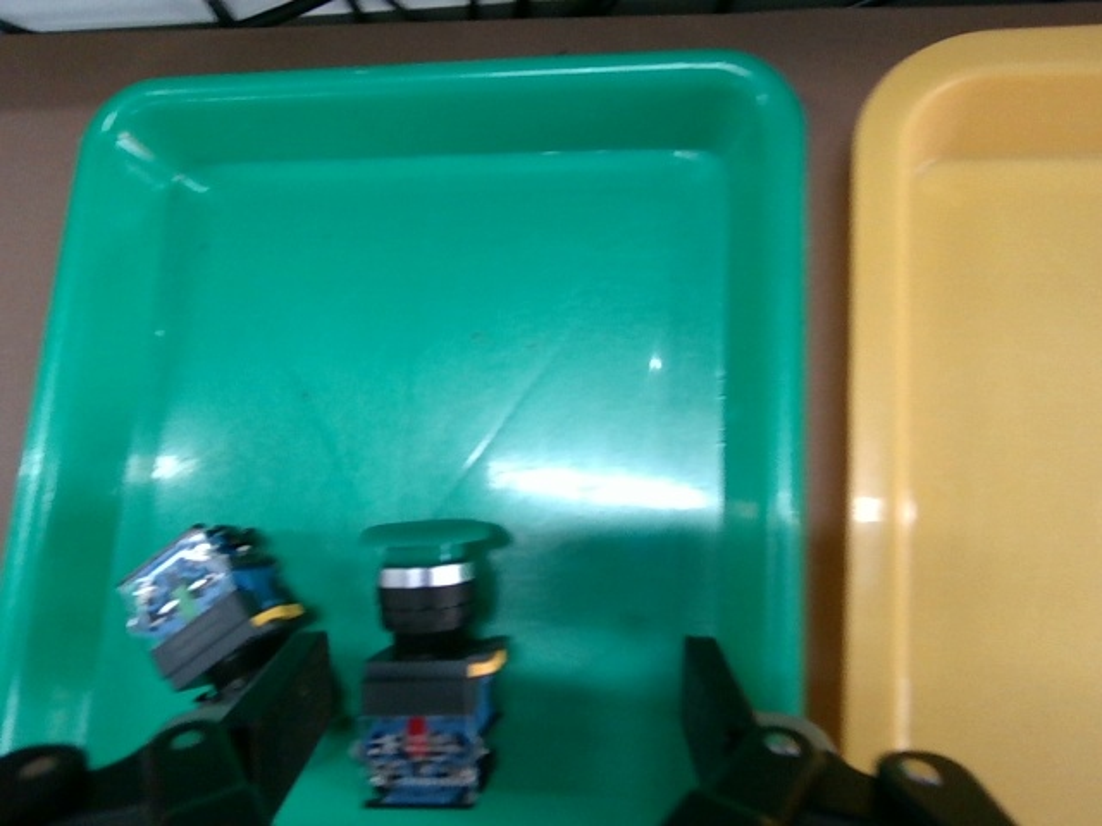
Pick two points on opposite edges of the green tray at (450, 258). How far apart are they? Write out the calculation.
Real size ≈ 24.8 cm
Edge pixels: (26, 438), (803, 438)
Size in the image = 803 - 26 = 777 px
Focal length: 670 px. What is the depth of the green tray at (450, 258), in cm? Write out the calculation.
Depth = focal length * real size / size in the image = 670 * 24.8 / 777 = 21.4 cm
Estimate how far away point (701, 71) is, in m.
0.204
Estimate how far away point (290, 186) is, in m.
0.250
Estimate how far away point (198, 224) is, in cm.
25.3
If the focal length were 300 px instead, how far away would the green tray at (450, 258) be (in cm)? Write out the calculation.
Depth = focal length * real size / size in the image = 300 * 24.8 / 777 = 9.6 cm
